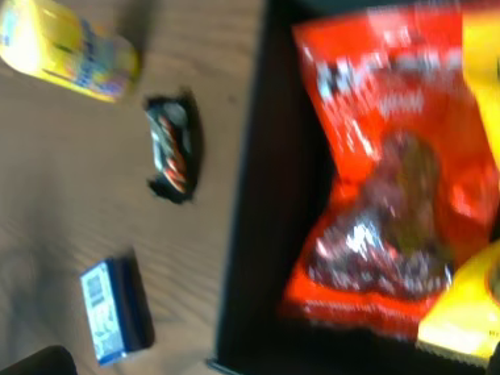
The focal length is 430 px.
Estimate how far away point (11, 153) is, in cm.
47.7
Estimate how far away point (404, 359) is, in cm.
19.2
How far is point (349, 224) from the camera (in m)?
0.199
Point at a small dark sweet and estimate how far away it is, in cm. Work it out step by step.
Location: (171, 111)
Edges: (171, 98), (177, 203)
Span in pixels = √((177 − 171)² + (203 − 98)²) = 105 px
Physical span ≈ 7.7 cm
Depth = focal length × physical span / span in pixels = 430 × 7.7 / 105 = 31.5 cm
